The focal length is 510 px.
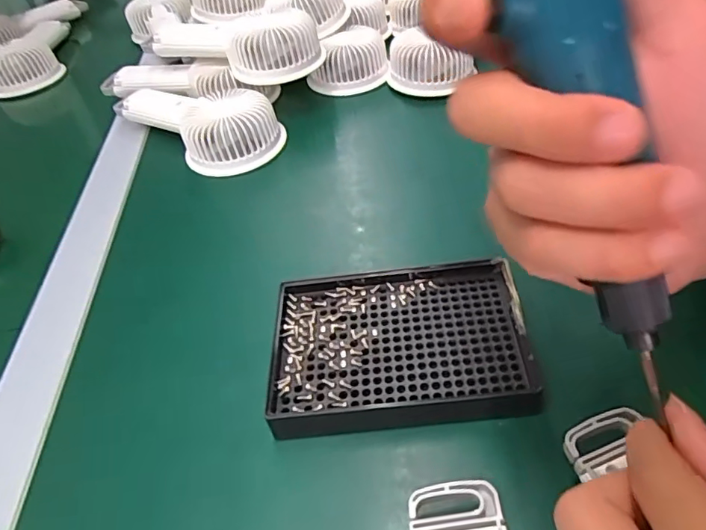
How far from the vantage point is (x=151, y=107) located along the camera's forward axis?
478 millimetres

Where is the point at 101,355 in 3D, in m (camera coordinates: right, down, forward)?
(-0.167, 0.060, 0.355)

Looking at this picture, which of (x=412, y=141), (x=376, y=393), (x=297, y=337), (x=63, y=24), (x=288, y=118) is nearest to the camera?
(x=376, y=393)

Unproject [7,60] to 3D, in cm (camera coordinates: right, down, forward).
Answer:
(-39.2, -23.2, 58.7)

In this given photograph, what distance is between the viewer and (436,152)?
1.334 feet

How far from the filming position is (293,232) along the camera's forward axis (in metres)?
0.381

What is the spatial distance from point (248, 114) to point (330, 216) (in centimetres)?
12.7

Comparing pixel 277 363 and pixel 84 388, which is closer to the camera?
pixel 277 363

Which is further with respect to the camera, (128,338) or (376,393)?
(128,338)

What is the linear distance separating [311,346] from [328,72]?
0.313 m

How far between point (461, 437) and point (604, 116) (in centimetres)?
18.7

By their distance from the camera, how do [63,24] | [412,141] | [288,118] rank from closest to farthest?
1. [412,141]
2. [288,118]
3. [63,24]

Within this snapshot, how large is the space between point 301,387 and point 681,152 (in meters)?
0.207

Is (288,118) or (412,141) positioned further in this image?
(288,118)

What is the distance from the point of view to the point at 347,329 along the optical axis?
297 millimetres

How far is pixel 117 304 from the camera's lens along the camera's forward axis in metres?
0.362

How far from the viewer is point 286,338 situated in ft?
0.976

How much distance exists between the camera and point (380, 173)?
0.408 meters

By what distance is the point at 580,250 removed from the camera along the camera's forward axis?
0.142 metres

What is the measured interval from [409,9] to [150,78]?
0.944ft

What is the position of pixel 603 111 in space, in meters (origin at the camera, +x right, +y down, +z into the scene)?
(0.065, -0.040, 0.126)

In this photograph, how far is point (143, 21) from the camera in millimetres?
633
